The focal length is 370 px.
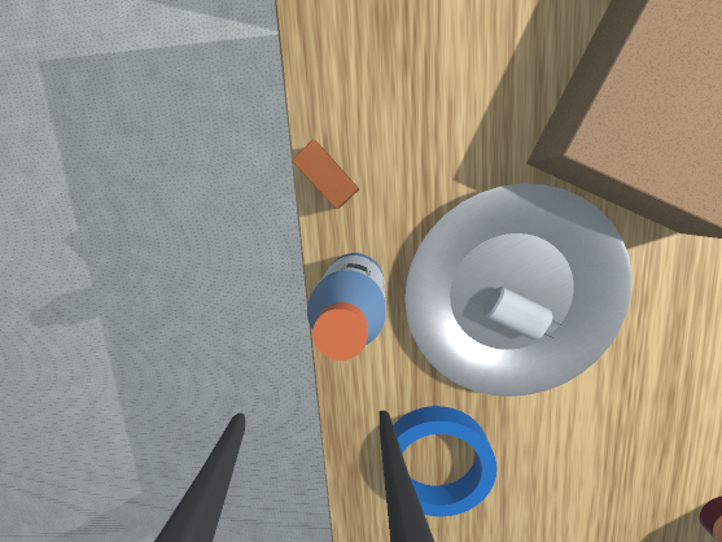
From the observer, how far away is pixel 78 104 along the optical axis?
113.3 cm

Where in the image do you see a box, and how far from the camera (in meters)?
[673,104], 0.231 meters

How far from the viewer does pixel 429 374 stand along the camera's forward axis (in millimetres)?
340

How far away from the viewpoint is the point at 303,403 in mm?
1298

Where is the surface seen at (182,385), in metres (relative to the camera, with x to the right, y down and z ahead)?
(-0.648, 0.418, 1.308)

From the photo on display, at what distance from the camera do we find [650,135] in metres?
0.235

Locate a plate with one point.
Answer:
(526, 261)

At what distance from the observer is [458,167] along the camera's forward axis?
11.93 inches

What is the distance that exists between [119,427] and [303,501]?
2.468 ft

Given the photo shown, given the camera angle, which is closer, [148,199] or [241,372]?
[148,199]

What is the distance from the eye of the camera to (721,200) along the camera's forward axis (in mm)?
240

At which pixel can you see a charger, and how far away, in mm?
[519, 314], 298 mm

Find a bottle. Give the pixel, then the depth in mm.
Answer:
(348, 306), 203 mm

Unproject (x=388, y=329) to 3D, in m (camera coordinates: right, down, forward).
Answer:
(0.025, 0.054, 0.333)

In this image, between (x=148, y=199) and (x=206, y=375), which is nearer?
(x=148, y=199)

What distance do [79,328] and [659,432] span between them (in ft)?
5.205

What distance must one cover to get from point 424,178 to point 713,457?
0.374m

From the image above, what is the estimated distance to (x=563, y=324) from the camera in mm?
319

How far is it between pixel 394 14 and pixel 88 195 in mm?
1282

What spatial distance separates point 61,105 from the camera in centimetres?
113.6

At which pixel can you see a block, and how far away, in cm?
[326, 174], 27.7 cm
